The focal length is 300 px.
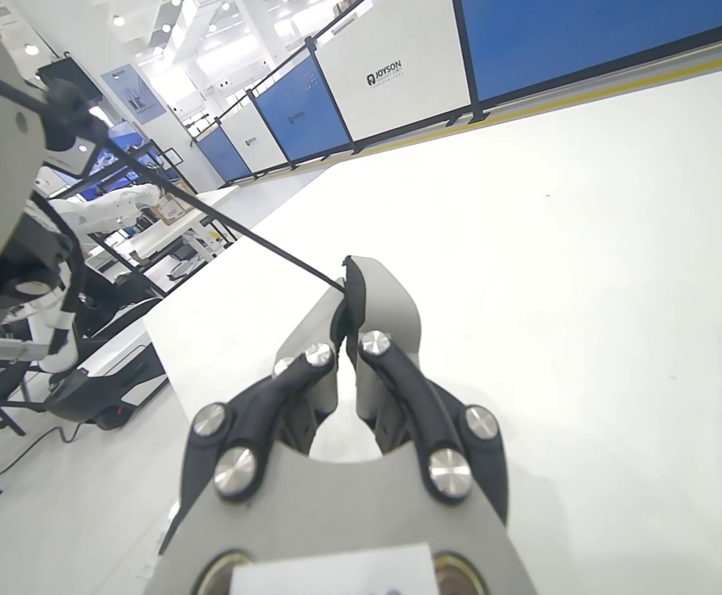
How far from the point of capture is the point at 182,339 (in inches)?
15.14

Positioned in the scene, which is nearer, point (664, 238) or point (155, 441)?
point (664, 238)

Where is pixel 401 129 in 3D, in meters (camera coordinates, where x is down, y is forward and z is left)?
(-1.612, 2.559, -0.400)

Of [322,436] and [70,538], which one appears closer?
[322,436]

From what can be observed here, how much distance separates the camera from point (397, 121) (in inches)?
98.69

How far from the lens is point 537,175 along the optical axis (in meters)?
0.297

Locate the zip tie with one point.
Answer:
(248, 235)

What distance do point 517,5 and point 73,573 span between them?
3.445 metres

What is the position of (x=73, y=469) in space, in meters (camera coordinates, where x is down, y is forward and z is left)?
(0.871, 1.410, 1.463)

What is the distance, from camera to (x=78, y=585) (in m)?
0.990

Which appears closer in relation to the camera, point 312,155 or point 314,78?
point 314,78

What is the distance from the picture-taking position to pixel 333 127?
2.869 metres

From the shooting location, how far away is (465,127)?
6.924ft

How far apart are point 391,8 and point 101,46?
4.176 metres

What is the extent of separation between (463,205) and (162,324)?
49.4 centimetres

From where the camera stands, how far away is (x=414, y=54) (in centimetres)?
201.7

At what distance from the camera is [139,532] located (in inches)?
40.60

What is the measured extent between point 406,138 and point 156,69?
15.690 feet
